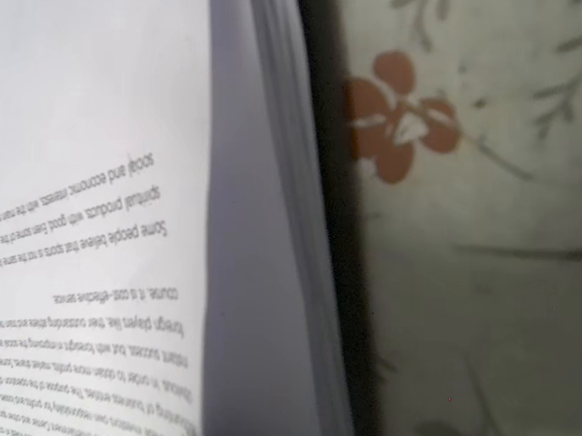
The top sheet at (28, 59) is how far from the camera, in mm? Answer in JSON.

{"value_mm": 105}

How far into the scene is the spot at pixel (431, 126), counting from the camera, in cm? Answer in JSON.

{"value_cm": 7.3}

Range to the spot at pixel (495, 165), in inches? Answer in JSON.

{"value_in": 2.8}

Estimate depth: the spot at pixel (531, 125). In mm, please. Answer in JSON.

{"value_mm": 67}

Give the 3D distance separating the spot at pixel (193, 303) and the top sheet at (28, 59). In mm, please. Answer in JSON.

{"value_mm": 70}

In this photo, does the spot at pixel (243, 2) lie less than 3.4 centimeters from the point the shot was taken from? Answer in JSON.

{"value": false}

